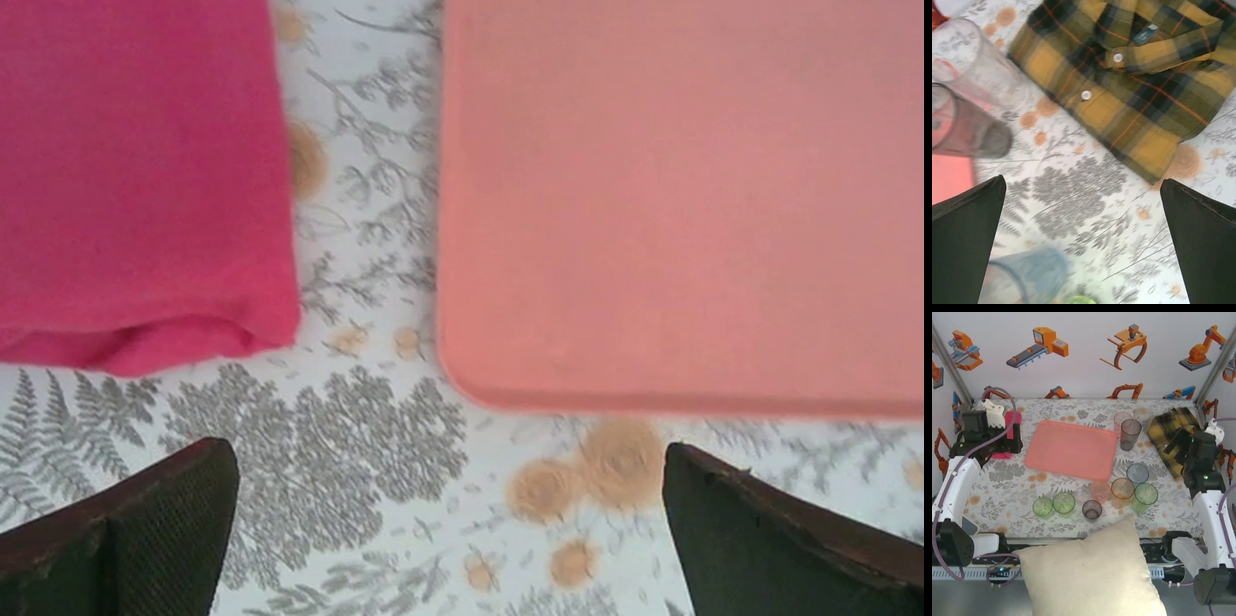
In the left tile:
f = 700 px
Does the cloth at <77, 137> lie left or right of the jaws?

Left

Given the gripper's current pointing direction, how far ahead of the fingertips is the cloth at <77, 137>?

About 17.1 cm

